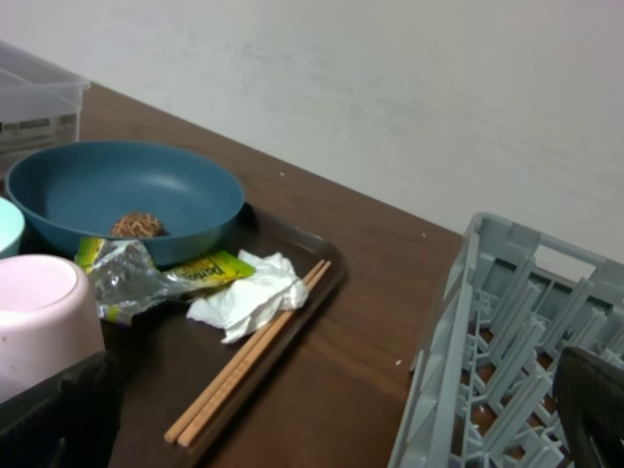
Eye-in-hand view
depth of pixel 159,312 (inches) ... 13.3
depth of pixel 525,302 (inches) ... 16.0
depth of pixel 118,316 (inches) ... 11.7
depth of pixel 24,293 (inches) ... 8.5
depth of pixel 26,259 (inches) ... 9.2
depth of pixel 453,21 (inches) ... 20.0
